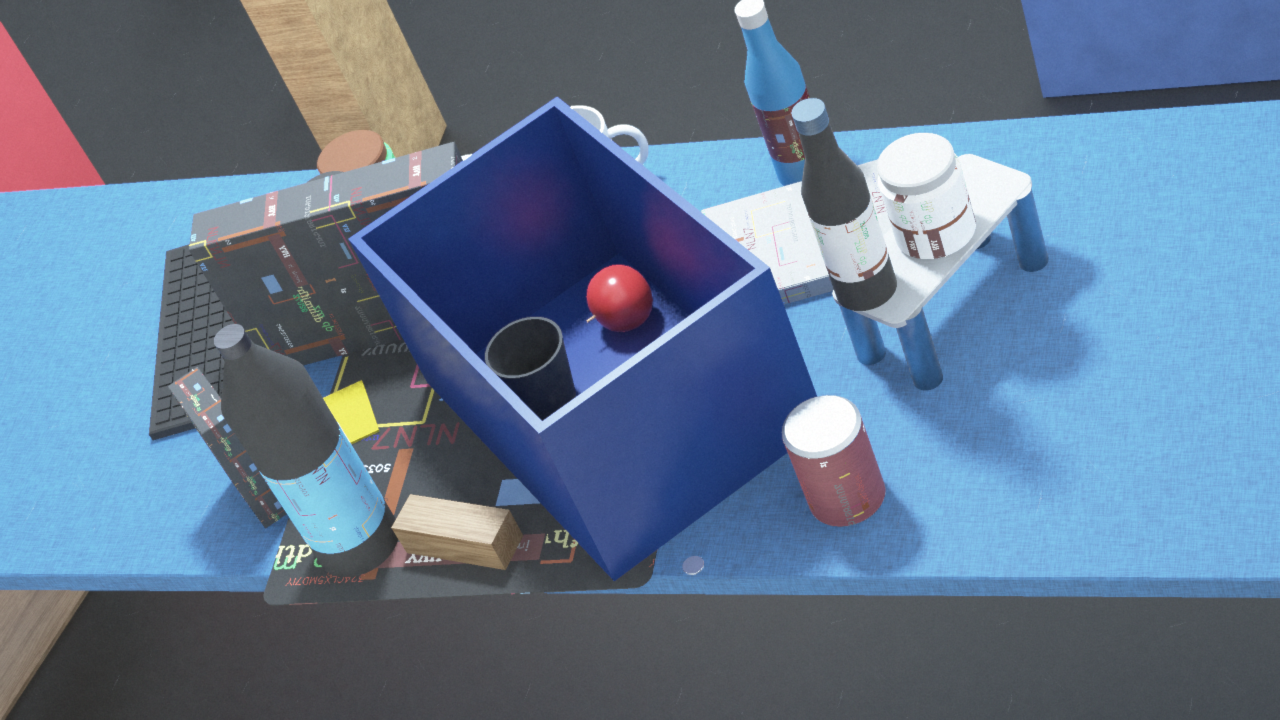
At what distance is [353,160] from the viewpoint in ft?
8.12

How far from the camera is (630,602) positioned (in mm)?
3040

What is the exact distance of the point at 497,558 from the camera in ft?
7.05

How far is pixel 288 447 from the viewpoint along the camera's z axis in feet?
6.82

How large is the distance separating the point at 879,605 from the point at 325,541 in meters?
0.97

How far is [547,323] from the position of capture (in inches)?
88.91

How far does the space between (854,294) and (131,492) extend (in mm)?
834

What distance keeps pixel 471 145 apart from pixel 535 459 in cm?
183.1

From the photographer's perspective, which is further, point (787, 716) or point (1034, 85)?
point (1034, 85)

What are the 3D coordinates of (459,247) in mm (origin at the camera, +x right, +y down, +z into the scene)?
(-186, -116, 2291)

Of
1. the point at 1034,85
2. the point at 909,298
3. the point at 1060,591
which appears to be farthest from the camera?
the point at 1034,85

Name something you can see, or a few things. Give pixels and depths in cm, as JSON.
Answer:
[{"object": "cup", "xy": [533, 364], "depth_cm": 230.0}]

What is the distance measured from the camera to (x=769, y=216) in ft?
7.73

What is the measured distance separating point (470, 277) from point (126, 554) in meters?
0.46

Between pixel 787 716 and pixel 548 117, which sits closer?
pixel 548 117

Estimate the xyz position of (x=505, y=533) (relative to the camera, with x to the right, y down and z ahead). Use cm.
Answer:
(-13.0, 16.8, 215.3)

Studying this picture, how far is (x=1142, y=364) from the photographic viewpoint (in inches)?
82.57

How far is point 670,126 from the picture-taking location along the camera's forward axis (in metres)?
3.70
